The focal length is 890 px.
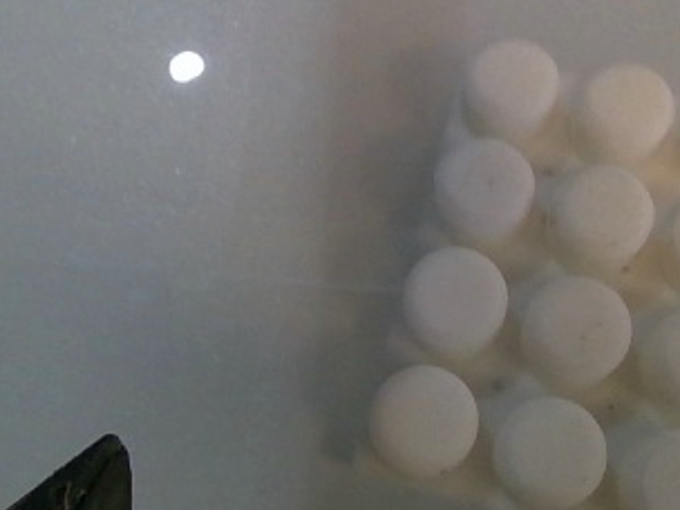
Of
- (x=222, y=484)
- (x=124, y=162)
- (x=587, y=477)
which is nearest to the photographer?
(x=587, y=477)

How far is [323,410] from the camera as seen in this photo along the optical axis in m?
0.256

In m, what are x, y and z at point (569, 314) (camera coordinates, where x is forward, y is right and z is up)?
(0.231, 0.061, -0.016)

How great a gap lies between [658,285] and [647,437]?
0.043m

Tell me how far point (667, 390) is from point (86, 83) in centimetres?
20.9

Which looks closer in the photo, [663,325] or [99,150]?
[663,325]

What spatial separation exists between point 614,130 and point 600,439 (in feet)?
0.276

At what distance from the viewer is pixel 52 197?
11.52 inches

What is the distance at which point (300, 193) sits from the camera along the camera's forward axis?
283 millimetres

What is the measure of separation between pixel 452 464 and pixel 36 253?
0.481ft

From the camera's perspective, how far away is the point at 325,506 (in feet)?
0.806

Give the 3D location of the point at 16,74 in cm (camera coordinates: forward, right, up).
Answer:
(31.0, -10.8, 6.0)

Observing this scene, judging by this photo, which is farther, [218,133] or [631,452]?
[218,133]

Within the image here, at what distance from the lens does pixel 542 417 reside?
22.4 centimetres

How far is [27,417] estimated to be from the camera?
26.8 cm

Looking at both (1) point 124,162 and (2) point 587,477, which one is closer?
(2) point 587,477

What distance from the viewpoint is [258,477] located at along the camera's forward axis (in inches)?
9.90

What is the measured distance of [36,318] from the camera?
0.279 m

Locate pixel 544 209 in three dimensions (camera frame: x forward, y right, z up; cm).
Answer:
(24.4, 5.7, 1.3)

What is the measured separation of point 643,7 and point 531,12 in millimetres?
37

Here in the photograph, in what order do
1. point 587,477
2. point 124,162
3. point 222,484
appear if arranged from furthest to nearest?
point 124,162
point 222,484
point 587,477

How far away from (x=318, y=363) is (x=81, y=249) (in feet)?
0.276

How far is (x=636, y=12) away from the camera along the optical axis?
292 millimetres
